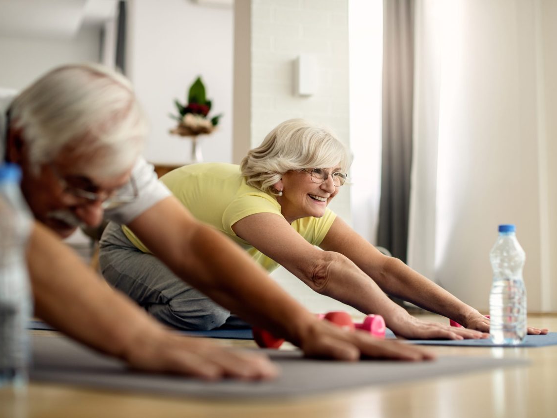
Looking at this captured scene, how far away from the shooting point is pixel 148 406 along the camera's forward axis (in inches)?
32.2

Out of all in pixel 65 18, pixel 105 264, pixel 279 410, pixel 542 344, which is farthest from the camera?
pixel 65 18

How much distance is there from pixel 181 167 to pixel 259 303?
1257 mm

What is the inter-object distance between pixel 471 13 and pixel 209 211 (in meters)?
3.31

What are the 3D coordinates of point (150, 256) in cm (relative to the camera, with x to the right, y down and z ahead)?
(-40, 15, 232)

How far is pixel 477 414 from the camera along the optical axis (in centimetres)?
88

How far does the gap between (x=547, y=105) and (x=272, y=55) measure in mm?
1654

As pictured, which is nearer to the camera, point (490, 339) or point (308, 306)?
point (490, 339)

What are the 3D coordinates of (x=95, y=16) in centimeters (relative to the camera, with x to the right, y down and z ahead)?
(-200, -211, 817)

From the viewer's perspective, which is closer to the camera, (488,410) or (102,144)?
(488,410)

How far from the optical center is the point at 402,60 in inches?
209

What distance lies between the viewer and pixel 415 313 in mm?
4844

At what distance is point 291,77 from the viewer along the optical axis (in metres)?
4.49

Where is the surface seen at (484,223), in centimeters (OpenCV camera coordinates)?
(130, 9, 474)

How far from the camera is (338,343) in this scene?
1164mm

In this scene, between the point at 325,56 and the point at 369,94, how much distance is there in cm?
87

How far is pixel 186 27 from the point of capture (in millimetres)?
7083

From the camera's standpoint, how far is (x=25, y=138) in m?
1.11

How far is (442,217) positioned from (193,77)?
124 inches

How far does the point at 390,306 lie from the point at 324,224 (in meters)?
0.52

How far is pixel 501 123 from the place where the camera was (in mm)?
4620

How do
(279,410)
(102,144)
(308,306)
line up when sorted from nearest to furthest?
(279,410), (102,144), (308,306)
